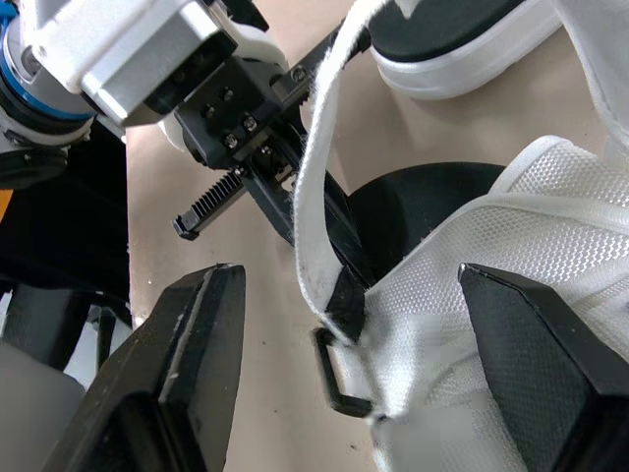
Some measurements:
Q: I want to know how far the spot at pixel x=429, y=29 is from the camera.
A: around 6.4 inches
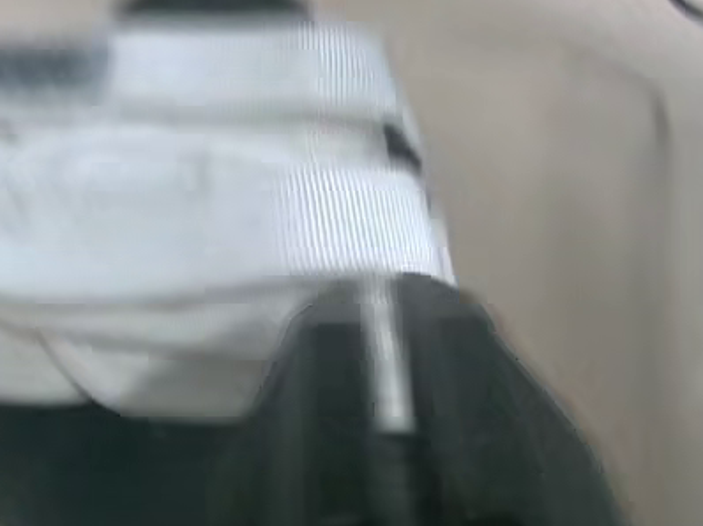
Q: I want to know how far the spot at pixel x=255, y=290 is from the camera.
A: around 4.3 inches
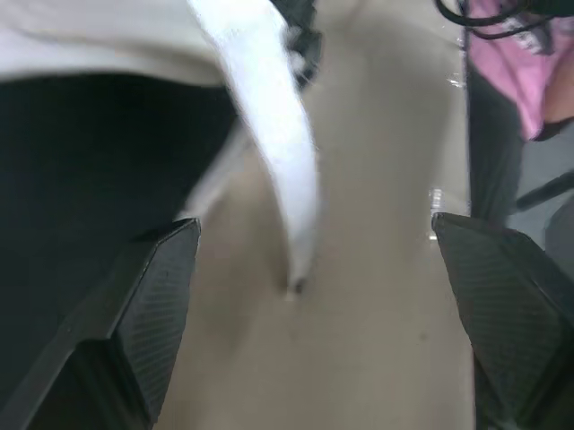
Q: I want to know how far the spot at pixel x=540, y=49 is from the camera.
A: around 34.5 inches
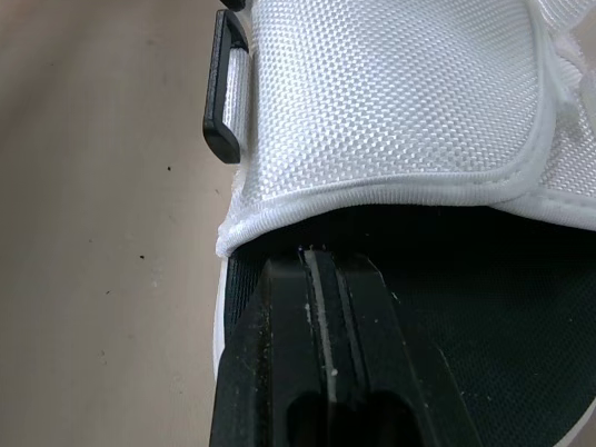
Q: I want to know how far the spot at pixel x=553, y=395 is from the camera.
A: around 3.7 inches
